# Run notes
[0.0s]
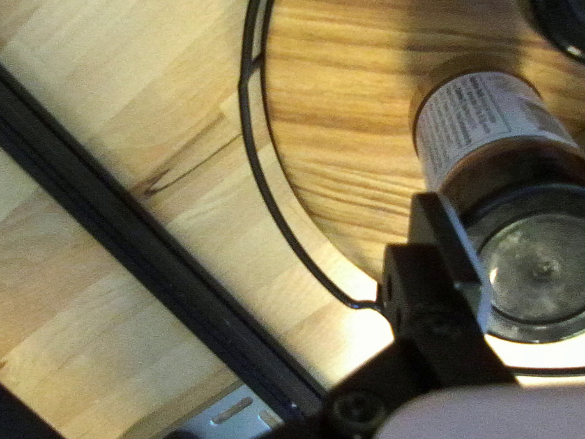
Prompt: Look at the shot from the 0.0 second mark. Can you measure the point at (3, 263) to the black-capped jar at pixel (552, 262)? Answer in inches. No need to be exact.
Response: Approximately 12 in.

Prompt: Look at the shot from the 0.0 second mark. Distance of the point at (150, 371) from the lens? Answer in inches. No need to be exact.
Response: Approximately 15 in.

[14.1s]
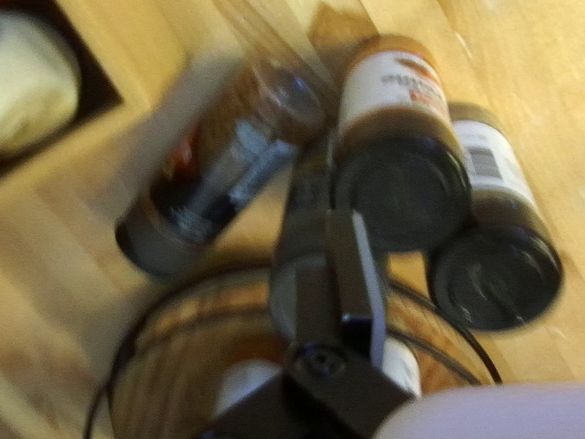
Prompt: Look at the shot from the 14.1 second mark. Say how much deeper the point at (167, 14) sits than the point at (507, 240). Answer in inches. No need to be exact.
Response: Approximately 3 in.

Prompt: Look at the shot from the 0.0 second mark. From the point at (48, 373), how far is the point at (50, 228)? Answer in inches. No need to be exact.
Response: Approximately 4 in.

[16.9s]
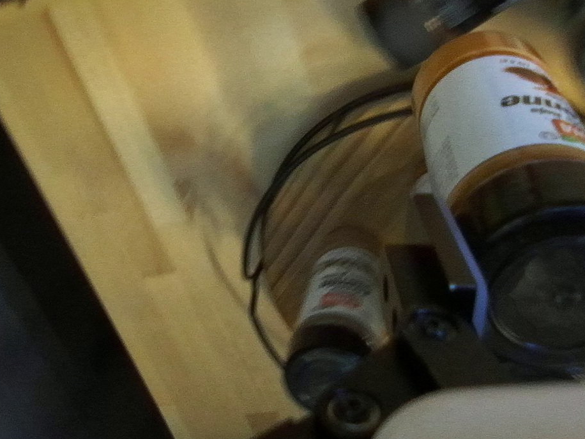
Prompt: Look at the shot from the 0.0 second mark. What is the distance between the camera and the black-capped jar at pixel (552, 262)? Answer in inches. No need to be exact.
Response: Approximately 6 in.

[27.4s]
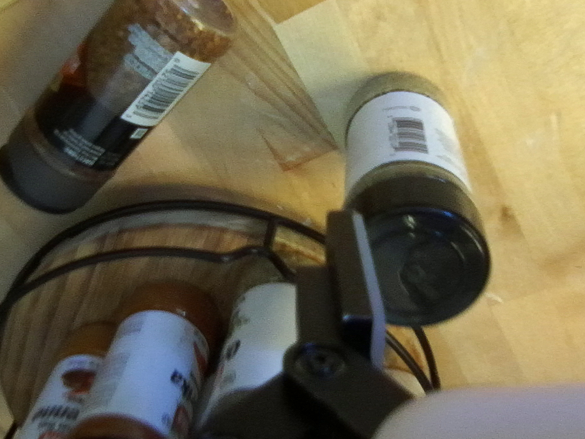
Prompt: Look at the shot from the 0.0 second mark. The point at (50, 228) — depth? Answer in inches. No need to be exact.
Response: Approximately 14 in.

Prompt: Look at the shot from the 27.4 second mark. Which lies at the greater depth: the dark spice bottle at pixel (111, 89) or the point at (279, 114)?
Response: The point at (279, 114).

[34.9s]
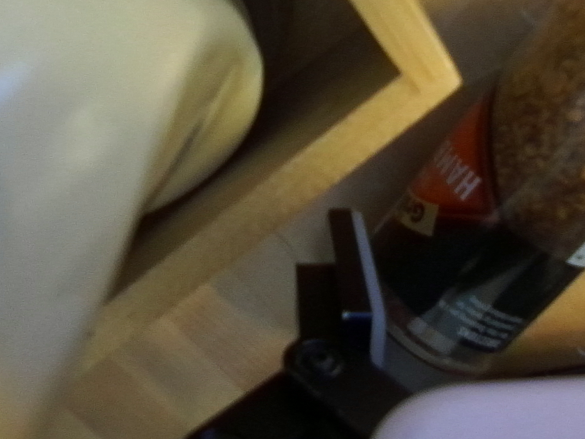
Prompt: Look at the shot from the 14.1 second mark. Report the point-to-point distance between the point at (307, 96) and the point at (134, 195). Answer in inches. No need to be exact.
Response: Approximately 4 in.

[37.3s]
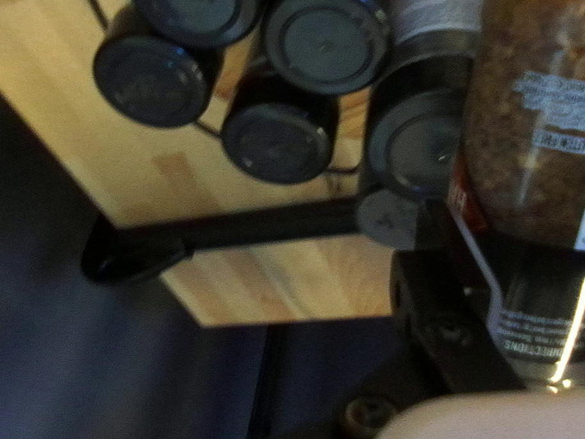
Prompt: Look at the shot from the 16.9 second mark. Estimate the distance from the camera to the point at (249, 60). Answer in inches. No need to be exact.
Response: Approximately 15 in.

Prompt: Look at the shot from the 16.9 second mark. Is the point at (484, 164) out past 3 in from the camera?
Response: Yes.

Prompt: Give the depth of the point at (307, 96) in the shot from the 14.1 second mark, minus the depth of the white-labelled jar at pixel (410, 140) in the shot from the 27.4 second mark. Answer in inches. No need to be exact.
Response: 3 in.

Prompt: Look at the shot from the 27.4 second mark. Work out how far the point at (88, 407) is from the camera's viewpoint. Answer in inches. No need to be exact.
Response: Approximately 10 in.

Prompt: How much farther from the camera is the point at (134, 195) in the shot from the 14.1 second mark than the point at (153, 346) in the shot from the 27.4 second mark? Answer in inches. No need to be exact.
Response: 3 in.

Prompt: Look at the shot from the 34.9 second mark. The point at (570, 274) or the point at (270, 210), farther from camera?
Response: The point at (570, 274).

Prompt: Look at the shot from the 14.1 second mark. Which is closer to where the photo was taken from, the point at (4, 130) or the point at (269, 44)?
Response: The point at (4, 130).

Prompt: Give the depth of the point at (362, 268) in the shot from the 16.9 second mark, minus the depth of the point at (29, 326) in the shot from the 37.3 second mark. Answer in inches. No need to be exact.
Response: -11 in.

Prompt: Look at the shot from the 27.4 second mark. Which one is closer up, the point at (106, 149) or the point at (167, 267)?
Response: The point at (106, 149).

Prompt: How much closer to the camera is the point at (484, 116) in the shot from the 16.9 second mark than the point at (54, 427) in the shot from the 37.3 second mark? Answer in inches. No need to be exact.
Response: 18 in.

